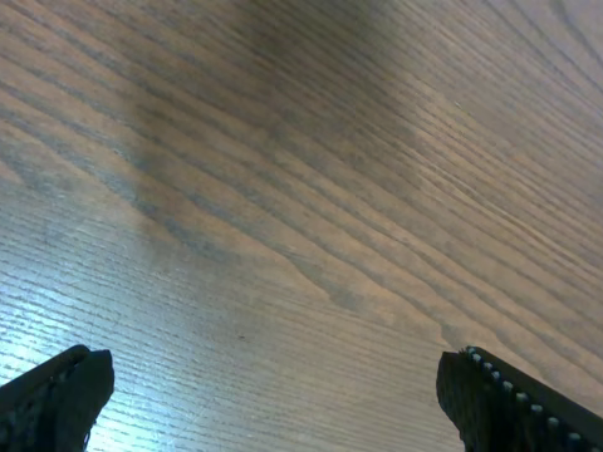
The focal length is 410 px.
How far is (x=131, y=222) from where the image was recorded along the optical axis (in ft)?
0.619

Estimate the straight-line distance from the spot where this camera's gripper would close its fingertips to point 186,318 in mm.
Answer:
119

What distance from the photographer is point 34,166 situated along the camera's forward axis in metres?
0.172

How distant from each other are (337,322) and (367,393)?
0.050 metres

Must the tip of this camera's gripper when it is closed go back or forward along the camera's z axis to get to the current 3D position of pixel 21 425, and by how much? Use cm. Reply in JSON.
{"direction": "back", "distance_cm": 2.9}

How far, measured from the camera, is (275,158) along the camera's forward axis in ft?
0.693

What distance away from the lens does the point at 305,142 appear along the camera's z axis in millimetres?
217

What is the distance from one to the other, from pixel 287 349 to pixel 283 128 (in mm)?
118

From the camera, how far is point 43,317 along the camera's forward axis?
178 millimetres

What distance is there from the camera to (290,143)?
0.214 metres

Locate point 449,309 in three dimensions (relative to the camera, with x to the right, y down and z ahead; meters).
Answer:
(0.091, 0.052, 0.258)

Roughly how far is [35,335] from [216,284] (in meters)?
0.085

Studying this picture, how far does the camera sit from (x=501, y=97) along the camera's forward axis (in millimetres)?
260

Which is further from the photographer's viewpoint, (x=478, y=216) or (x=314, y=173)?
(x=478, y=216)

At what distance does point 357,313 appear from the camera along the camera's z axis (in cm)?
23.6

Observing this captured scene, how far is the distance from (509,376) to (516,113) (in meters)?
0.232

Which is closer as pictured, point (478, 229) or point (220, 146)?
point (220, 146)

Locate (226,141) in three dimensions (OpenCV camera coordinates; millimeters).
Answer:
(-37, -42, 202)

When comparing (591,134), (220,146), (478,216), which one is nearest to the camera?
(220,146)

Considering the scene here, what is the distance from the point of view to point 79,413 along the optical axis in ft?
0.278

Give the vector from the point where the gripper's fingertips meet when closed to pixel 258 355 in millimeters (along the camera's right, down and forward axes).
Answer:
(-17, 35, 122)

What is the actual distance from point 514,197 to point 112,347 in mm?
253

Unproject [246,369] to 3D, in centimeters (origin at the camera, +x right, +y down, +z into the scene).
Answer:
(-2.9, 7.6, 21.5)

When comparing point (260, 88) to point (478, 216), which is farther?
point (478, 216)

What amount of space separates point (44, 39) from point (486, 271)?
27.3cm

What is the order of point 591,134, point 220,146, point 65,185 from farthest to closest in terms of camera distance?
point 591,134, point 220,146, point 65,185

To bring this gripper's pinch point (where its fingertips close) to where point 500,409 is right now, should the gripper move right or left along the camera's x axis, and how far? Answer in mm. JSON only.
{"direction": "right", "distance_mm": 45}
